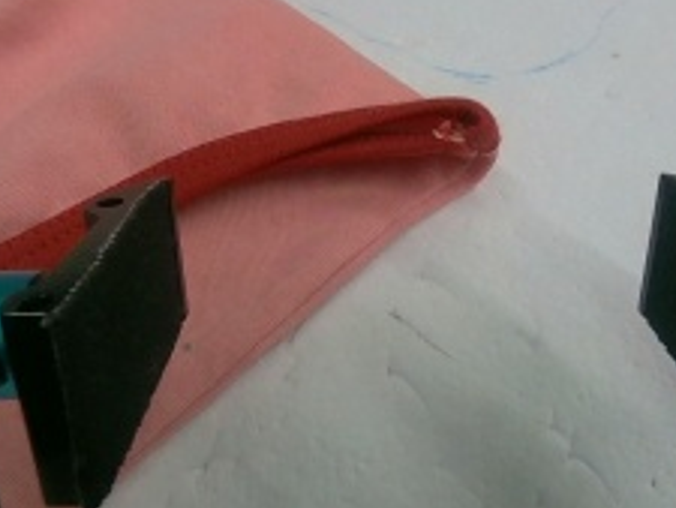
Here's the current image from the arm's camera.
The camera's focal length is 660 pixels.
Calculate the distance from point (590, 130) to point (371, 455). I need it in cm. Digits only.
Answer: 9.5
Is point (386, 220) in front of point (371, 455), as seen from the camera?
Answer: No.
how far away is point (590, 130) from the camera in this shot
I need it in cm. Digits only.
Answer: 15.5
